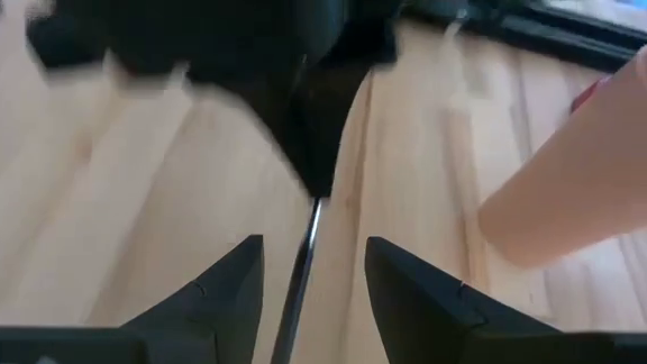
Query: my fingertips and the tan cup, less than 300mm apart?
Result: Yes
